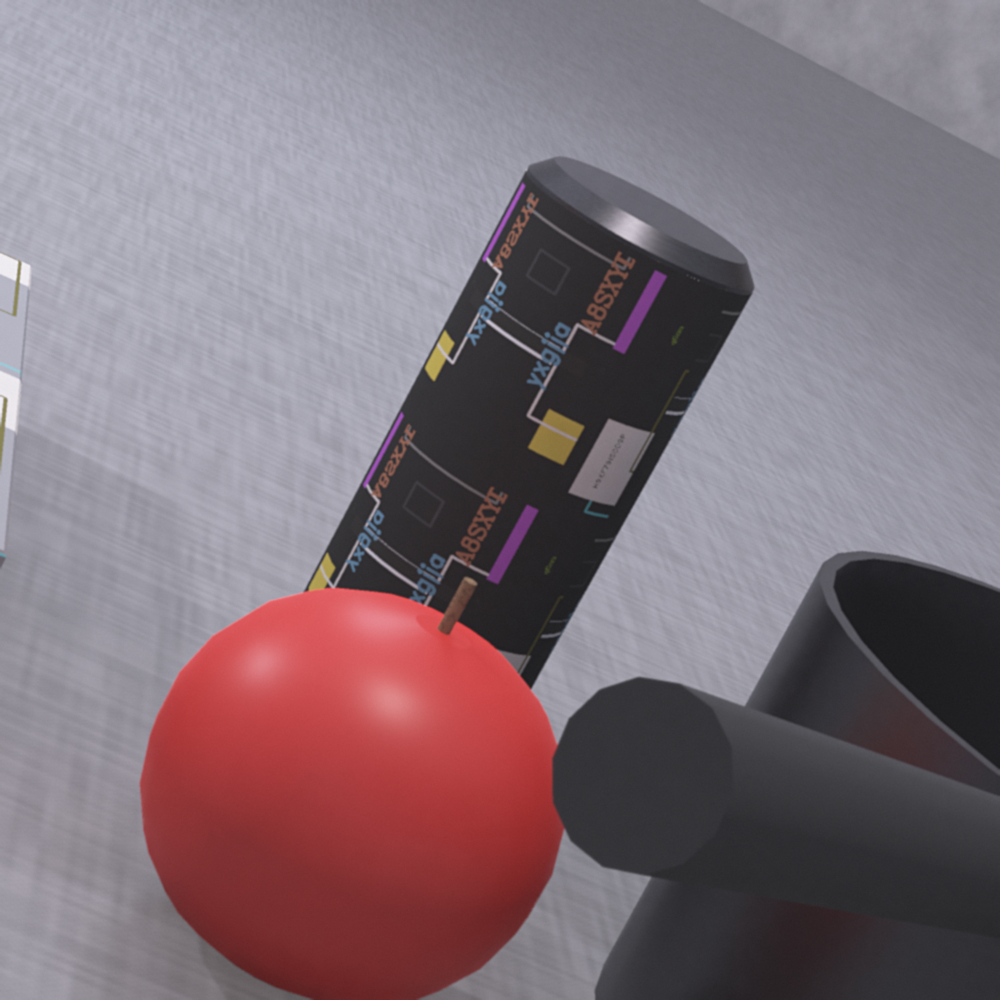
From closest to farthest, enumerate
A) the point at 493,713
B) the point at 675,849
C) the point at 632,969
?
the point at 675,849 < the point at 493,713 < the point at 632,969

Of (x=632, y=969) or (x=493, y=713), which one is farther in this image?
(x=632, y=969)

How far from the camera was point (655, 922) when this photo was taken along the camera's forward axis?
20.45 inches

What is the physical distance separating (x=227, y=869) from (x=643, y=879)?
0.180m

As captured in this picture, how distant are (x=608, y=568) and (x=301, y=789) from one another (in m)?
0.393

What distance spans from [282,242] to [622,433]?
1.582ft

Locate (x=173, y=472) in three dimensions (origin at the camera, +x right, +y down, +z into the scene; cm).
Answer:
(-8.4, -0.7, 70.5)

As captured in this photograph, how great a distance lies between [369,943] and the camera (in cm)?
44.7

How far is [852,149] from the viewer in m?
2.606

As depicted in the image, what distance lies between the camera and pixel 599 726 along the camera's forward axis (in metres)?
0.304

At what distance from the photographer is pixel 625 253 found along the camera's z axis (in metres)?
0.537

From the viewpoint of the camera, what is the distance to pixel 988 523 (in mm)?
1202

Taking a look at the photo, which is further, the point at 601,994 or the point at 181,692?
the point at 601,994

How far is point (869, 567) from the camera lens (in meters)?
0.558

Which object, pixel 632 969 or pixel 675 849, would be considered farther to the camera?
pixel 632 969

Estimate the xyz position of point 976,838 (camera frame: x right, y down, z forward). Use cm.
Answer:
(6.7, 4.8, 38.5)

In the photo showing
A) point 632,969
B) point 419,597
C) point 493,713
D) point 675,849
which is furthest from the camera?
point 419,597

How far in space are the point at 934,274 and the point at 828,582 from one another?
1.499 meters

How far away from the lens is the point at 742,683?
0.787 m

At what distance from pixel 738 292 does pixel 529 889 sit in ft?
0.480

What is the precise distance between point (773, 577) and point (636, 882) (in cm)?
32.7

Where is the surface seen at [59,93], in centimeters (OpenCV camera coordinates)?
(-17.1, -15.8, 105.9)

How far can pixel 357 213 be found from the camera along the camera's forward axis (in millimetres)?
1134
